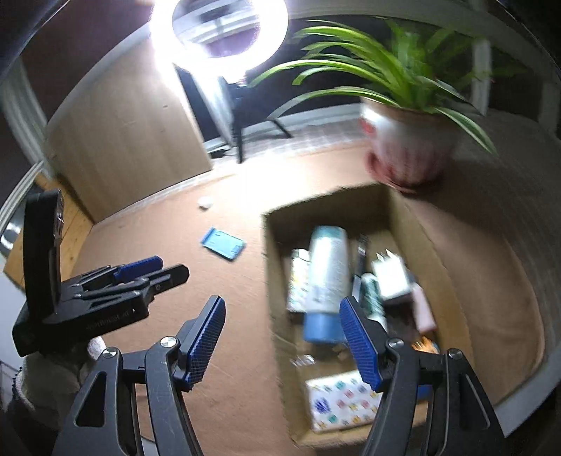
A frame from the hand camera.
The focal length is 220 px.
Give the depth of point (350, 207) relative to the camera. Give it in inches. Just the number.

10.6

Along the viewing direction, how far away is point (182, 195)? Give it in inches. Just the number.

18.6

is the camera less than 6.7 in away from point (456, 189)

No

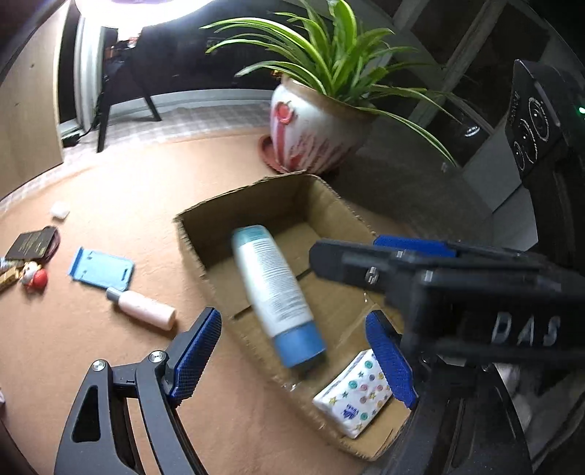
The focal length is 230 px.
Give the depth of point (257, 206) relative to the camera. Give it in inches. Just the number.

9.5

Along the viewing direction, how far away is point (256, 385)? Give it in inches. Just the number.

6.8

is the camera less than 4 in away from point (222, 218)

No

